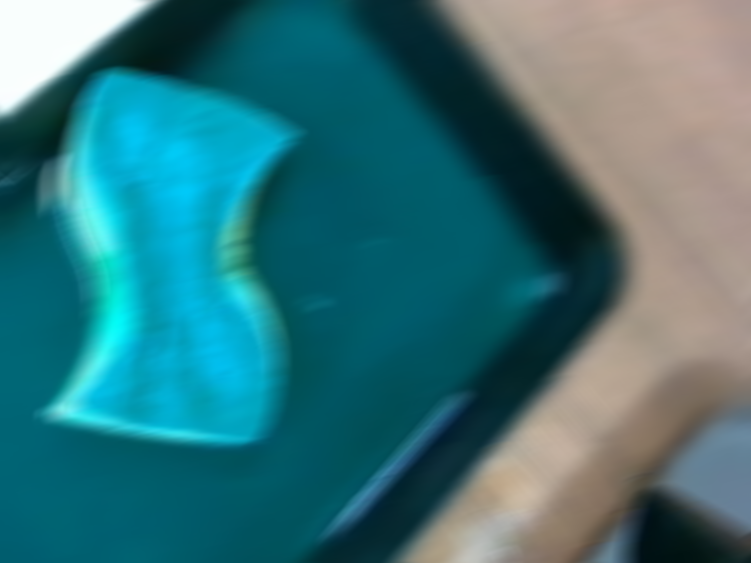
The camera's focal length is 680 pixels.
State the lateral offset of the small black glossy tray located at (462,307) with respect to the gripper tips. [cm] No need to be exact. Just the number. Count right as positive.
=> 7
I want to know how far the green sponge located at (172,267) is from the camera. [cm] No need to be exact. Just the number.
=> 21
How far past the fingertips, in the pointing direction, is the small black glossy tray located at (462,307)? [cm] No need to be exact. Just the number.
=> 17
